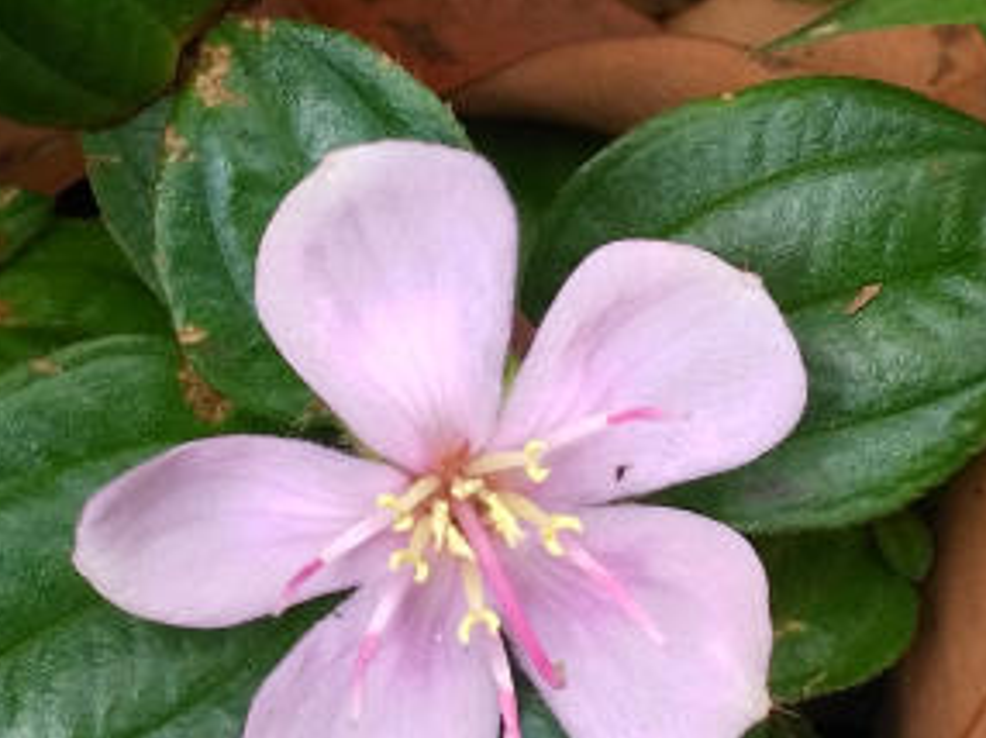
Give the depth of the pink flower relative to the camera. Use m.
0.203 meters
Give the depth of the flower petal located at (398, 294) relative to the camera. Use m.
0.198 meters
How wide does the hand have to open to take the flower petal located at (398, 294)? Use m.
0.012 meters
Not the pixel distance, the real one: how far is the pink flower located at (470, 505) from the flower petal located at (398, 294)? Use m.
0.012 meters
